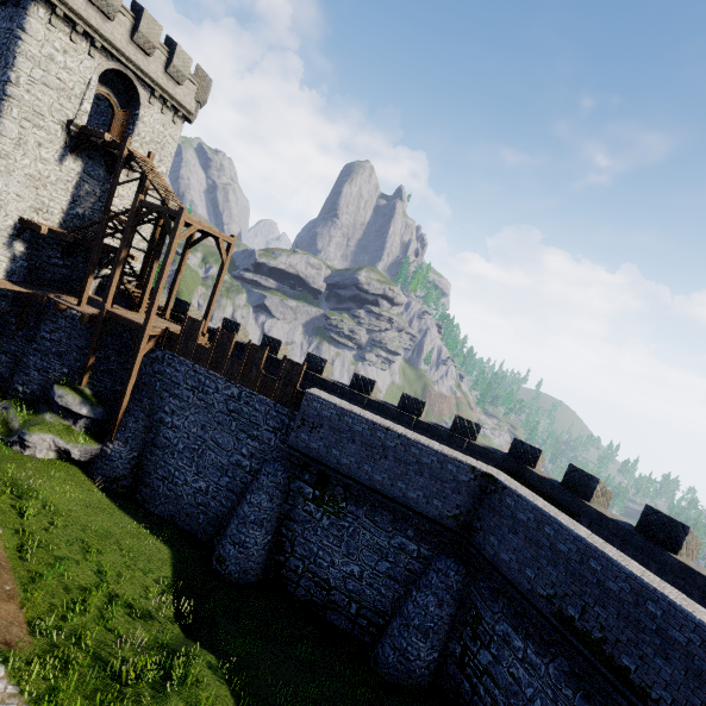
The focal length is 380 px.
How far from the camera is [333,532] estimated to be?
1647 cm

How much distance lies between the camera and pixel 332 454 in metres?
16.1

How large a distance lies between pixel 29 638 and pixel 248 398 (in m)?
10.4

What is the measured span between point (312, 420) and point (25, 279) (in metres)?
19.3

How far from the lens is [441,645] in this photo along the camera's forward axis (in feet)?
45.0

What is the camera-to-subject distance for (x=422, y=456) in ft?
48.8

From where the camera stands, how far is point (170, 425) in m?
19.5

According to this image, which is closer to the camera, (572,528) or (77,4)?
(572,528)

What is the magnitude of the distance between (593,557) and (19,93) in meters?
31.1

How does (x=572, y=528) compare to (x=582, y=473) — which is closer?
(x=572, y=528)

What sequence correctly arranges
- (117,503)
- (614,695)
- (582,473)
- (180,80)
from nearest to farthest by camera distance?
(614,695), (582,473), (117,503), (180,80)

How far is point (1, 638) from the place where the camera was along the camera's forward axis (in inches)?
371

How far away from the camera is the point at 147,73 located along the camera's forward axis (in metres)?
23.9

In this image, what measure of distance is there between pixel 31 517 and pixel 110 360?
854cm

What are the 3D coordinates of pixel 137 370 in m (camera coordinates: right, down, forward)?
(-10.76, 0.94, 19.07)

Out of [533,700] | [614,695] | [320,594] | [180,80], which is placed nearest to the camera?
[614,695]

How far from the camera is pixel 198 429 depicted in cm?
1898

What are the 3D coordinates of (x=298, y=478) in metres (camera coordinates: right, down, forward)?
(-2.47, 5.68, 17.12)

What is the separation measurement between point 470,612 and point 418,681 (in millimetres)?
3021

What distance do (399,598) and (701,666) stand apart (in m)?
9.83

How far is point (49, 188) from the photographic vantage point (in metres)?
21.9

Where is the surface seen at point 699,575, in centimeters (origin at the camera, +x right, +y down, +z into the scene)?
(1049, 676, 1137)

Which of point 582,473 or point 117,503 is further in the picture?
point 117,503
